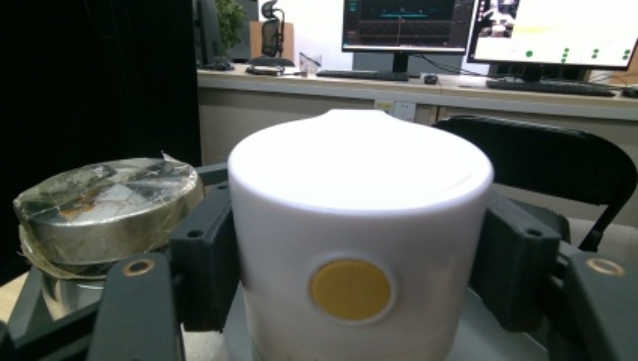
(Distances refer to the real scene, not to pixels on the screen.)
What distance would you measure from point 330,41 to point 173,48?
172.4cm

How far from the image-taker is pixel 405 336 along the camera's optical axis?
0.232 feet

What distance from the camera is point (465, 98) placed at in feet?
4.305

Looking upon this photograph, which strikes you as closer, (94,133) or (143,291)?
(143,291)

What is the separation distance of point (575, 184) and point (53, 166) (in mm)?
1678

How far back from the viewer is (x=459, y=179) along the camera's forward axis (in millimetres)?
68

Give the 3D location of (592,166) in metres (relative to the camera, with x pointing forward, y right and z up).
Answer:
(0.649, 0.547, 0.029)

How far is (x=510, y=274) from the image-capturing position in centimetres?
7.3

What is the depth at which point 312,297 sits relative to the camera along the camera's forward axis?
67 millimetres

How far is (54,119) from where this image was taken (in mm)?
1240

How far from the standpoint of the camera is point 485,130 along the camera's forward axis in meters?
0.736

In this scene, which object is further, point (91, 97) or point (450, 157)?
point (91, 97)

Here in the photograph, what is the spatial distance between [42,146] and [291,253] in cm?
155.0

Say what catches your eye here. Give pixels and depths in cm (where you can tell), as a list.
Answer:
- foil-topped jar [106,203]
- white canister [360,226]: 5.9 cm

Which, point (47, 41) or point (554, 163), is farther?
point (47, 41)

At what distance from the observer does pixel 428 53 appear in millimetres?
1607

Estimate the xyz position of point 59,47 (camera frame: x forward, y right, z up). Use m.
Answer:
(1.204, -0.958, 0.494)

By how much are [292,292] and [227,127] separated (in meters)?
1.714
